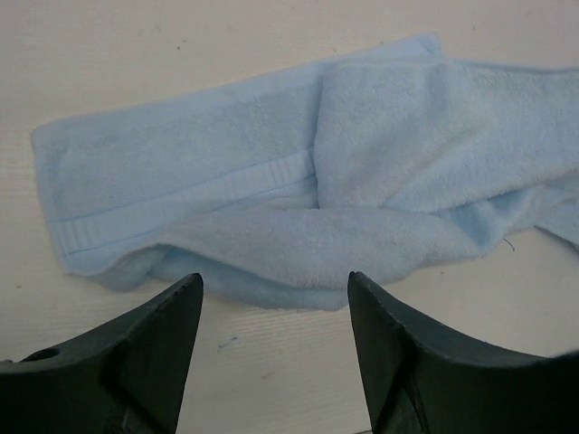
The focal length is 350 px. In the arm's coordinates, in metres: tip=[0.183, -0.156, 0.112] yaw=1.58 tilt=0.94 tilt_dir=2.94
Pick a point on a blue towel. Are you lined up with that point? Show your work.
Blue towel: at (384, 162)
Spot straight below the gripper: (246, 266)
Gap right in the image ~ 0.103 m
Gap up in the image ~ 0.075 m
Image right, in the arm's axes = (cos(yaw), sin(yaw)) = (cos(1.58), sin(1.58)) = (-0.009, 1.000)
Image up, in the arm's axes = (-sin(yaw), cos(yaw)) = (-1.000, -0.009)
Move = gap right * image right + gap up * image up = 0.103 * (-0.009, 1.000) + 0.075 * (-1.000, -0.009) = (-0.076, 0.102) m
New position = tip + move = (0.183, -0.156) + (-0.076, 0.102) = (0.107, -0.054) m
Distance to move = sqrt((-0.076)**2 + 0.102**2) = 0.127 m
Lined up (within 0.02 m)? 0.127 >= 0.02, so no
